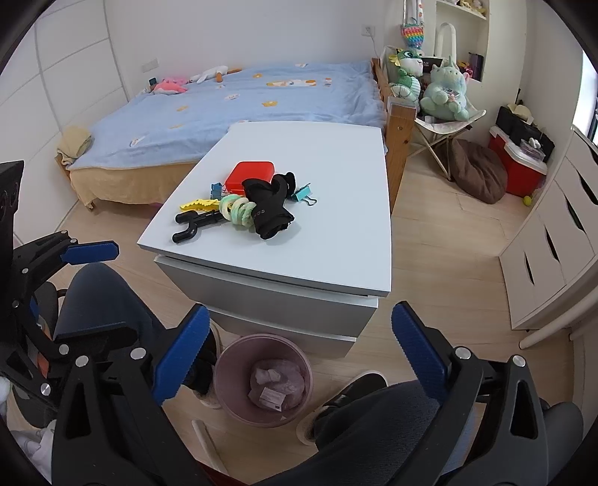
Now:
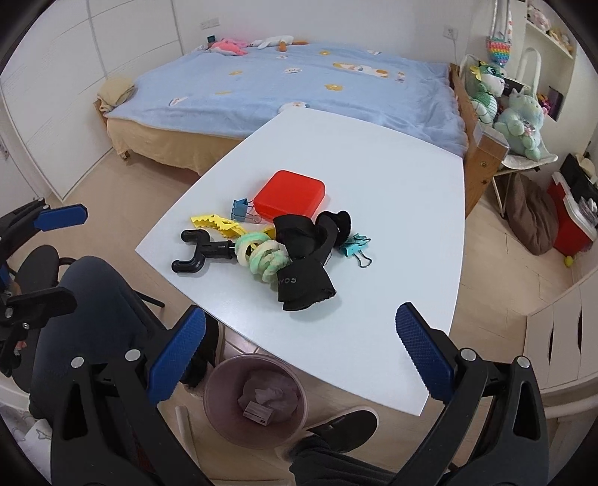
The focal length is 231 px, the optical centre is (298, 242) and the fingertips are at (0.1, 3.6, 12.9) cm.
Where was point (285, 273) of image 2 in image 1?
[256, 210]
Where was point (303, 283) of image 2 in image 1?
[269, 211]
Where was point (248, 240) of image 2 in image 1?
[227, 200]
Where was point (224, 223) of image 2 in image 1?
[207, 202]
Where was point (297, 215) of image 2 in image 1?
[257, 179]
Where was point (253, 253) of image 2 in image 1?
[232, 207]
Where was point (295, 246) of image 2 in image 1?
[259, 196]
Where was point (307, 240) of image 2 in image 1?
[267, 192]
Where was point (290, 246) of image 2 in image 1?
[256, 198]
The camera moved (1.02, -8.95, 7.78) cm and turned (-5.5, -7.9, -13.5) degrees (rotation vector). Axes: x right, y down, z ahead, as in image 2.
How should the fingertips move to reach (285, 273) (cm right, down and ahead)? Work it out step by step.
In image 1: (256, 210)
Lens distortion: small
With the camera's turn undone = (256, 210) rotated by (5.5, 7.9, 13.5) degrees = (299, 182)
Parallax in y = 182 - 273 = -91 px
Pixels from centre = 182 - 242 = -60 px
Depth = (focal length * move down - pixels from centre * move ahead) / parallax = (231 * (-8.95) - (-60) * 7.78) / (-91) = (-2067.45 - (-466.8)) / (-91) = -1600.65 / (-91) = 17.6 cm
Right of the camera = (x - centre x) * depth / focal length = (285 - 298) * 17.6 / 231 = -1.0 cm
Down from the camera = (y - centre y) * depth / focal length = (273 - 242) * 17.6 / 231 = 2.4 cm
Offset = (right, down, depth) - fingertips = (-1.0, 2.4, 17.6) - (0.1, 3.6, 12.9) = (-1.1, -1.2, 4.7) cm
If I closed now, would that point be between the fingertips? no
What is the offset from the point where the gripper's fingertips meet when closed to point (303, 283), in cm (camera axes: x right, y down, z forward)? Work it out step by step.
In image 1: (269, 211)
Lens distortion: small
With the camera's turn undone = (269, 211) rotated by (5.5, 7.9, 13.5) degrees = (311, 186)
Parallax in y = 186 - 283 = -97 px
Pixels from centre = 186 - 242 = -56 px
Depth = (focal length * move down - pixels from centre * move ahead) / parallax = (231 * (-8.95) - (-56) * 7.78) / (-97) = (-2067.45 - (-435.68)) / (-97) = -1631.77 / (-97) = 16.8 cm
Right of the camera = (x - centre x) * depth / focal length = (303 - 298) * 16.8 / 231 = 0.4 cm
Down from the camera = (y - centre y) * depth / focal length = (283 - 242) * 16.8 / 231 = 3.0 cm
Offset = (right, down, depth) - fingertips = (0.4, 3.0, 16.8) - (0.1, 3.6, 12.9) = (0.3, -0.6, 3.9) cm
If I closed now, would that point be between the fingertips? no
